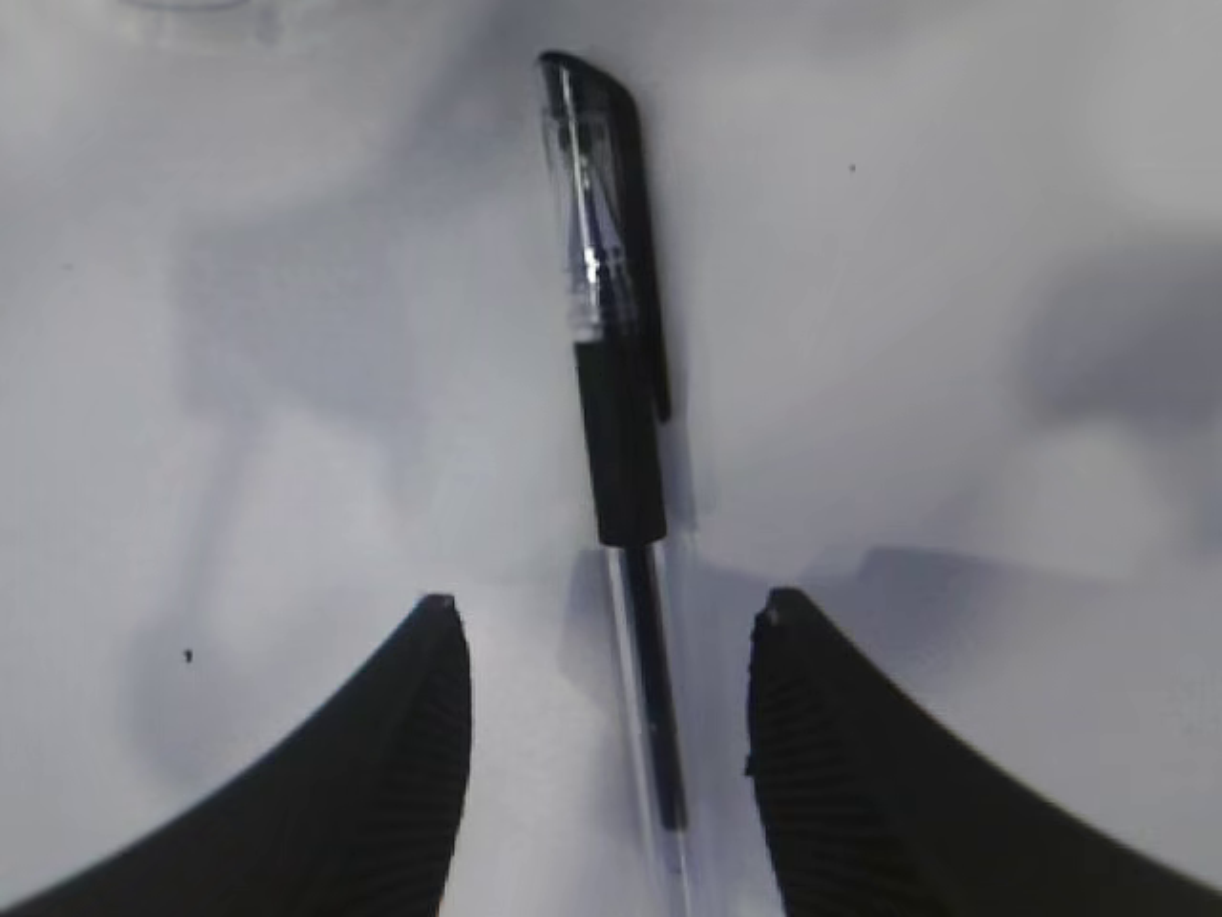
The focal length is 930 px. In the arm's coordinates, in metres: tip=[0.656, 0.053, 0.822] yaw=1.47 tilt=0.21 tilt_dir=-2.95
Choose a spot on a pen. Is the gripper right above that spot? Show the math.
Pen: at (621, 430)
Where the gripper would land: (610, 564)
Gap right in the image ≈ 0.002 m
Gap up in the image ≈ 0.021 m
Image right, in the arm's axes = (cos(yaw), sin(yaw)) = (cos(1.47), sin(1.47)) = (0.101, 0.995)
Image up, in the arm's axes = (-sin(yaw), cos(yaw)) = (-0.995, 0.101)
Move = gap right * image right + gap up * image up = 0.002 * (0.101, 0.995) + 0.021 * (-0.995, 0.101) = (-0.021, 0.004) m
Target = tip + move = (0.656, 0.053) + (-0.021, 0.004) = (0.635, 0.057) m
Distance to move = sqrt((-0.021)^2 + 0.004^2) = 0.021 m
Lined up (within 0.02 m)? 0.021 >= 0.02, so no
